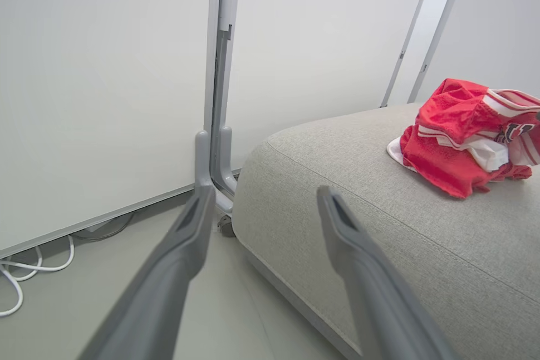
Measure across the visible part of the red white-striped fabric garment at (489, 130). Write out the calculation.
Physical span ~ 13.5 cm
Endpoints: (479, 189), (497, 89)
Span in the image = sqrt((497 - 479)**2 + (189 - 89)**2) = 102 px
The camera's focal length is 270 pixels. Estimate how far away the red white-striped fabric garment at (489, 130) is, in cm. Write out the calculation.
Depth = focal length * physical span / span in the image = 270 * 13.5 / 102 = 35.7 cm
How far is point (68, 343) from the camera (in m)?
0.461
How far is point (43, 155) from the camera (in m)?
0.492
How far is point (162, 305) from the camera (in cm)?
6.1
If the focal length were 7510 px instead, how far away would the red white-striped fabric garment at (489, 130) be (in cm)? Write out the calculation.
Depth = focal length * physical span / span in the image = 7510 * 13.5 / 102 = 994.0 cm
